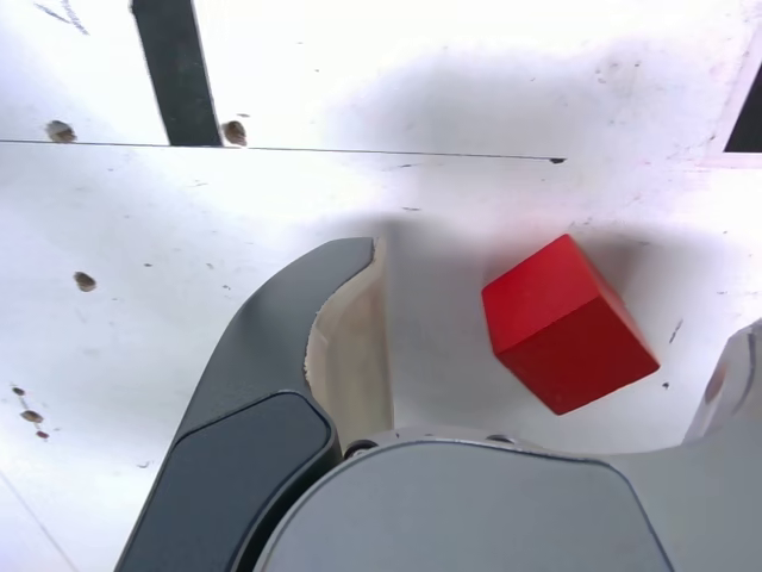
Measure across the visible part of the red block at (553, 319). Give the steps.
True span ~ 5.3 cm
Opposite edges: (518, 266), (604, 395)
Span in the image = sqrt((604 - 518)**2 + (395 - 266)**2) = 155 px
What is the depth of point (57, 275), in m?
0.207
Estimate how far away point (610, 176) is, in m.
0.158
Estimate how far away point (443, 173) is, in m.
0.164
